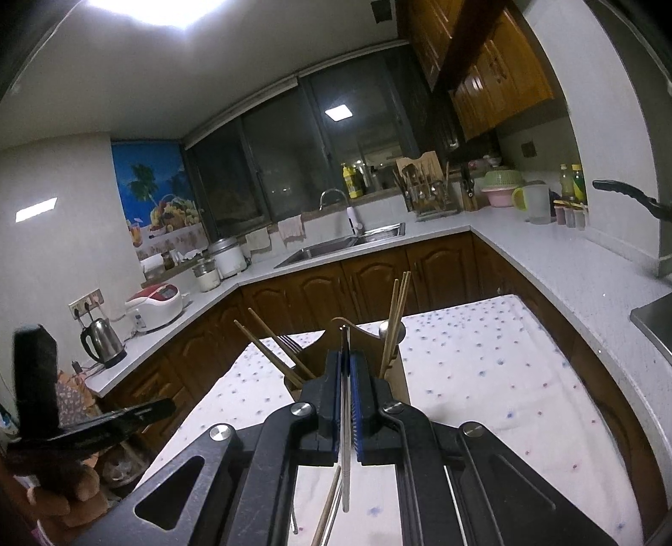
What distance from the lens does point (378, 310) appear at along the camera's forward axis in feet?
4.737

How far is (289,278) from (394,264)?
0.608 metres

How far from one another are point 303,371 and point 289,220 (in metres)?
1.732

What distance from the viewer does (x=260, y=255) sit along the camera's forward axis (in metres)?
2.140

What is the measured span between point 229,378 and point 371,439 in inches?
25.71

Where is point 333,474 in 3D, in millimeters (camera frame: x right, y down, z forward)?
(-5, 276, 284)

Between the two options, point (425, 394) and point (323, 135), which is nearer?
point (425, 394)

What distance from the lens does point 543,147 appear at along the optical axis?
0.939 meters

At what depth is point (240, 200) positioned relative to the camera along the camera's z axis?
2.235 metres

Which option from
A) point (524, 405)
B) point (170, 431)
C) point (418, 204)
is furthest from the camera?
point (418, 204)

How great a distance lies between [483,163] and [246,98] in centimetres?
200.2

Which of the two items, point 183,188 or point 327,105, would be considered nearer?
point 327,105

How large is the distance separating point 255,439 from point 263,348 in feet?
0.879

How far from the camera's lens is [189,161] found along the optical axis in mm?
2164

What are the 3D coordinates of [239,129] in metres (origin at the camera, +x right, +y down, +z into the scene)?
(-0.870, -1.307, 2.007)

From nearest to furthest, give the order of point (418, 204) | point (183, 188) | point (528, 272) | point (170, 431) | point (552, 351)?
point (552, 351) < point (528, 272) < point (170, 431) < point (418, 204) < point (183, 188)

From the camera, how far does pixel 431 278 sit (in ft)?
4.286

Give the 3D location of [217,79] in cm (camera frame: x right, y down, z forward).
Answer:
(-88.1, -146.0, 141.2)

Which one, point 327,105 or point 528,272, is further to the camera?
point 327,105

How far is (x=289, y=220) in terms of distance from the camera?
196.5cm

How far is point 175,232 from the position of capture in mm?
1948

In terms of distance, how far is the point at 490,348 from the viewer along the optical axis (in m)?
0.417

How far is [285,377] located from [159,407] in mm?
186
